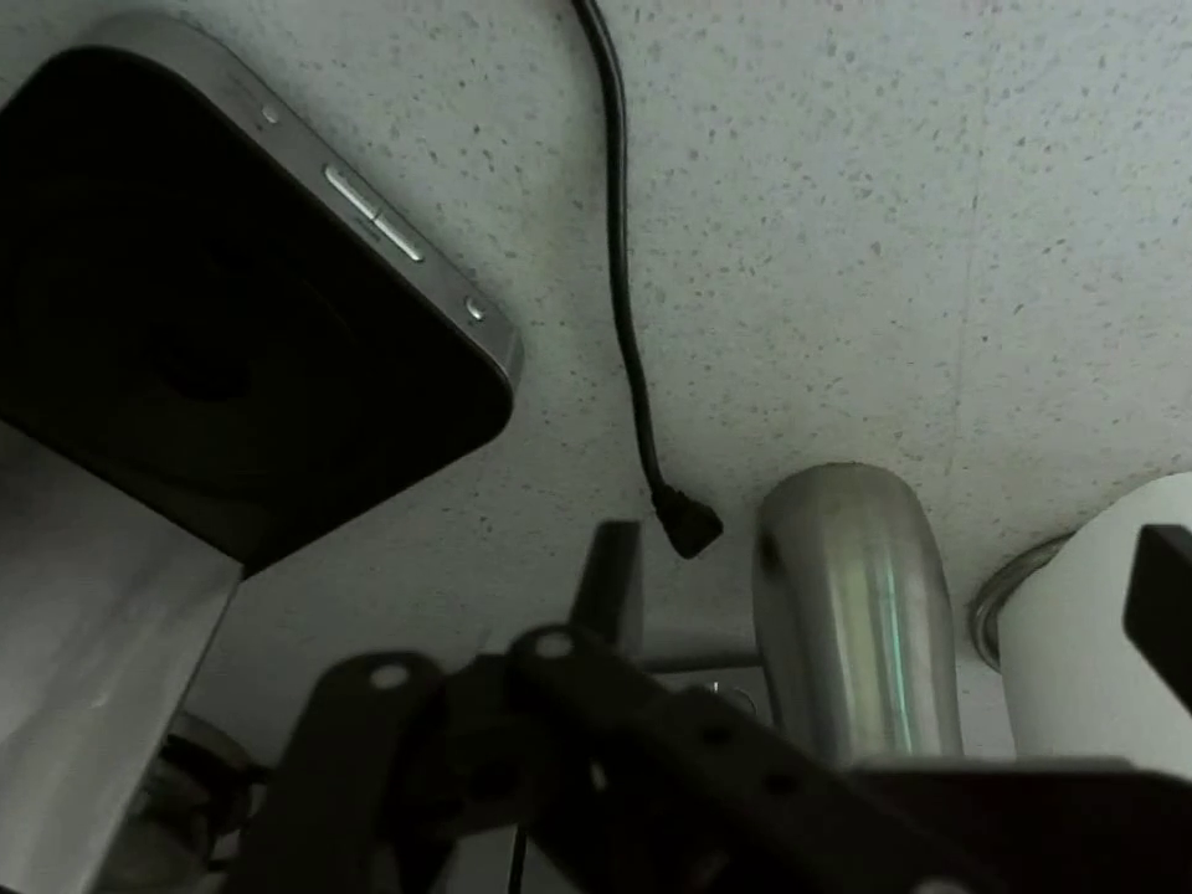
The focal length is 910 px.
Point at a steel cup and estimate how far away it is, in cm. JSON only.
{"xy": [854, 610], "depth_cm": 36.4}
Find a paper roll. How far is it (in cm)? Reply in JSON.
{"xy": [1075, 657], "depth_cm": 40.3}
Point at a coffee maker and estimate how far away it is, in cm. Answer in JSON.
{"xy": [203, 371], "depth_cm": 32.5}
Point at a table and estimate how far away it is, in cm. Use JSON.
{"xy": [903, 287], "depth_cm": 34.3}
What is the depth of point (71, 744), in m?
0.315
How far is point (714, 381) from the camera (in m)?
0.374
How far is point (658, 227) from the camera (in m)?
0.324
